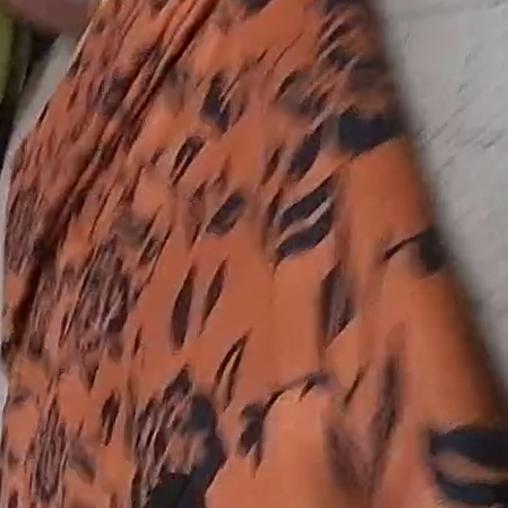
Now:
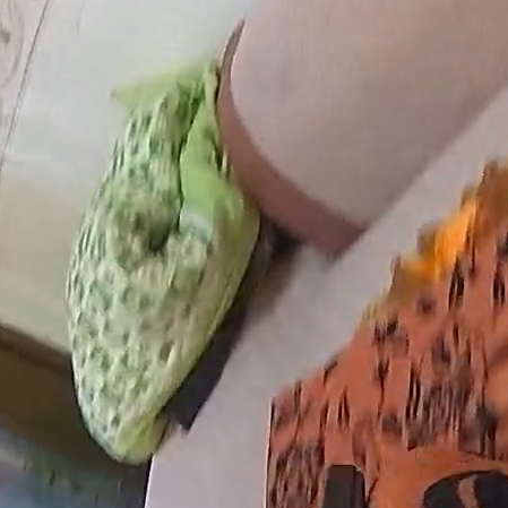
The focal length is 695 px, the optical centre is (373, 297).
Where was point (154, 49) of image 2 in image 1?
out of view
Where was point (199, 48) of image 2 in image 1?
out of view
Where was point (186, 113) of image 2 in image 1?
out of view
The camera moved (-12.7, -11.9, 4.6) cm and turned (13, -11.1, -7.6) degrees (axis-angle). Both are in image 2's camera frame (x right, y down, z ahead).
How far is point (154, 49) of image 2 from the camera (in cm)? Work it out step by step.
Match in image 1: out of view, so can't triangulate
Depth by eye ≈ 101.5 cm
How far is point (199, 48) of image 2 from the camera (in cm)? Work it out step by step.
Match in image 1: out of view, so can't triangulate
Depth by eye ≈ 101.1 cm
